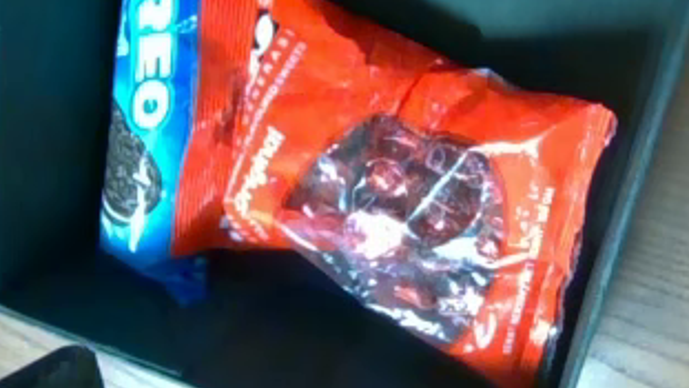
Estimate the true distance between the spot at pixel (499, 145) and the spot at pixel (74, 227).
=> 16.8 cm
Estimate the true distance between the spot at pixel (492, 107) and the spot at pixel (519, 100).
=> 0.8 cm
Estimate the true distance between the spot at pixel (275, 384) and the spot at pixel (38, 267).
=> 10.0 cm
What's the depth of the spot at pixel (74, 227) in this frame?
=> 28.7 cm
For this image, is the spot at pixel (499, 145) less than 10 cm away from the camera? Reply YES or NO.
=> NO
